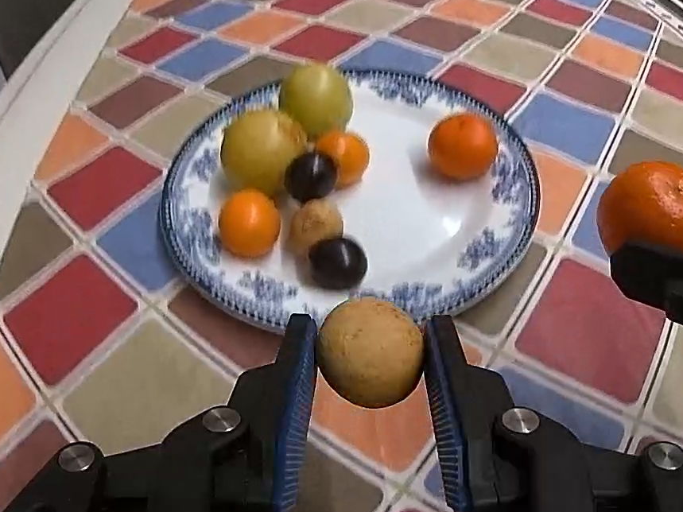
To crop the dark plum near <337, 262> out of this picture while leaving the orange near <655, 201> in, which edge, left or right, should the crop come from?
left
The gripper is over the dark plum and must go to the orange near <655, 201>. Which way across the image should it move, right or left?
right
Does the dark plum fall short of being as close to the camera as the orange near <655, 201>?
yes
To bring the camera into contact with one of the orange near <655, 201> or the dark plum, which needs more travel?
the dark plum
